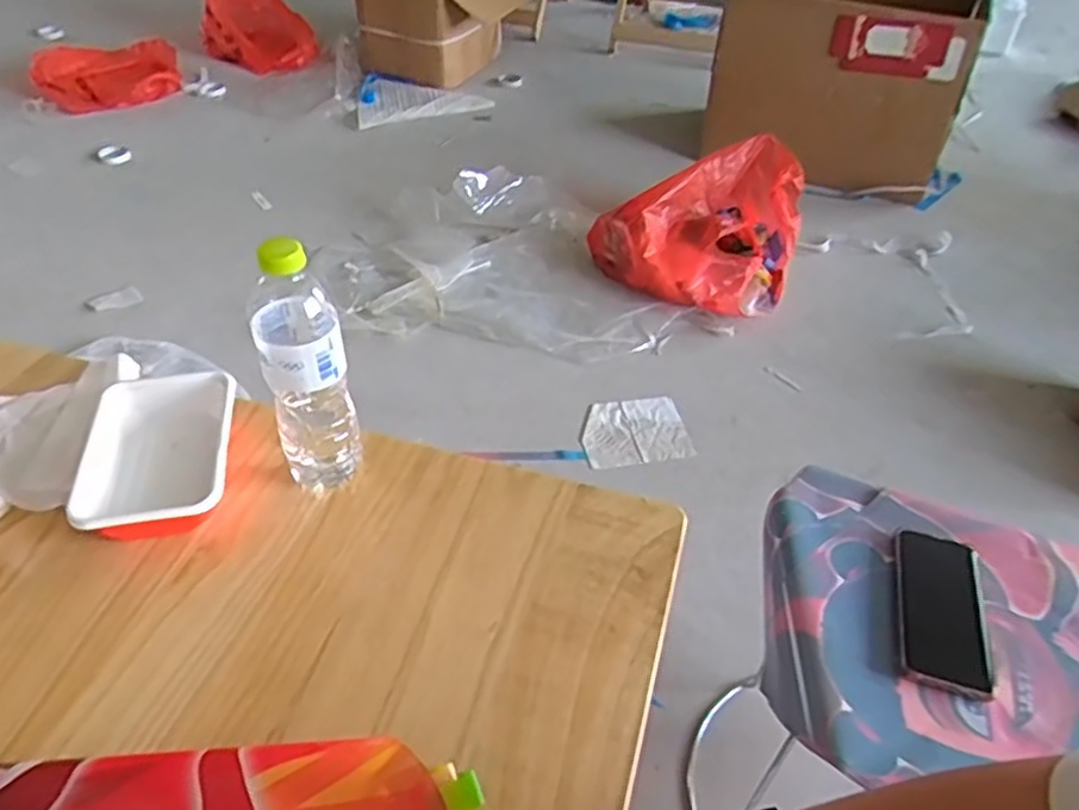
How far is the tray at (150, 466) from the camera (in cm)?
68.0
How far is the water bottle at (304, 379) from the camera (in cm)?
61.2
